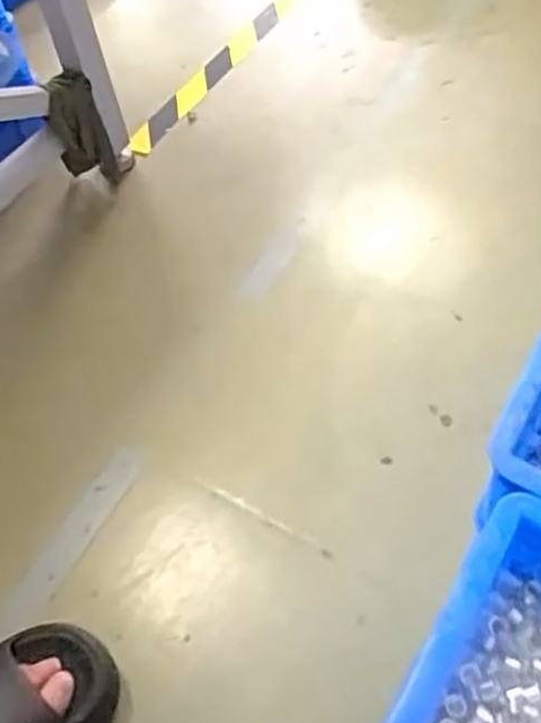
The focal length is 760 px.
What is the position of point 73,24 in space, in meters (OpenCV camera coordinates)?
(-0.291, -0.493, 1.067)

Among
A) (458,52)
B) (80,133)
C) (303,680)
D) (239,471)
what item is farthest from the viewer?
(458,52)

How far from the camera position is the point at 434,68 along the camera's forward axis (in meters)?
1.191

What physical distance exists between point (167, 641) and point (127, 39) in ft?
3.381

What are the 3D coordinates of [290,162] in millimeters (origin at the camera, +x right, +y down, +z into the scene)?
(29, -293, 1087)

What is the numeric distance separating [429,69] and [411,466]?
27.89 inches

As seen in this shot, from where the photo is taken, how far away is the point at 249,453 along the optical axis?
0.855 meters

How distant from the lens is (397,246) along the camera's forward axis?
1.008m

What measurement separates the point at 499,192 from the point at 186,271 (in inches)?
18.20

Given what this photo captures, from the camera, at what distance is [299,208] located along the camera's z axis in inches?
41.31

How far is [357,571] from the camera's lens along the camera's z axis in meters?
0.768

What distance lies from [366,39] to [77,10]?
19.07 inches

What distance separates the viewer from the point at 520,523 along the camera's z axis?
1.492 ft

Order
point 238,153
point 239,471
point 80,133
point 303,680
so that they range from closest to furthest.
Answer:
point 303,680, point 239,471, point 80,133, point 238,153

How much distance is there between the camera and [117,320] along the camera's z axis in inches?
39.52

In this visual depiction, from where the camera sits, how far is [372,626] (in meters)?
0.744

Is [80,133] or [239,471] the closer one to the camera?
[239,471]

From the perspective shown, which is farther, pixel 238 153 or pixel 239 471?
pixel 238 153

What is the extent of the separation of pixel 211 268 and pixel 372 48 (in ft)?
1.695

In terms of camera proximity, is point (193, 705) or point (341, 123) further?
point (341, 123)

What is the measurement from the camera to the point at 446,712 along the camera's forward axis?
44.5 cm

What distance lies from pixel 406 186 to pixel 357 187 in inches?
2.77

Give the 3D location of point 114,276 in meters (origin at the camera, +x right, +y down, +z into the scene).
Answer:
(-0.209, -0.118, 1.035)
